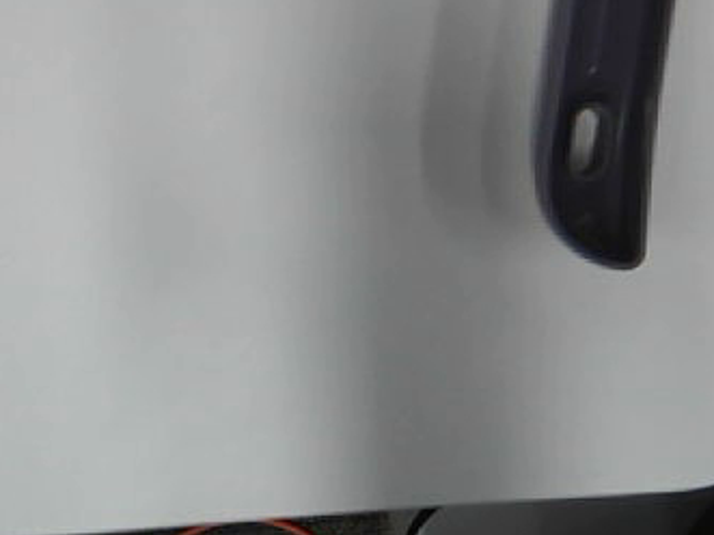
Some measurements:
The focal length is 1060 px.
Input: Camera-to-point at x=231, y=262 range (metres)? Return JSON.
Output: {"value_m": 0.321}
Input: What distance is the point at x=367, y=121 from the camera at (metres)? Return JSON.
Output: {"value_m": 0.318}
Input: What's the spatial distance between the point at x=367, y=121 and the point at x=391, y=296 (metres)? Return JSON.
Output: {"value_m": 0.053}
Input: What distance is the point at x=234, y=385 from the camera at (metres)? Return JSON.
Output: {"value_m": 0.324}
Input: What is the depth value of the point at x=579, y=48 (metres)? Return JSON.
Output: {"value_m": 0.304}
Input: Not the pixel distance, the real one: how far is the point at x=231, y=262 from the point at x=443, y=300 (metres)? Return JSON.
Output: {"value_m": 0.065}
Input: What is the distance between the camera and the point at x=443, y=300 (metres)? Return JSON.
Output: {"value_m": 0.325}
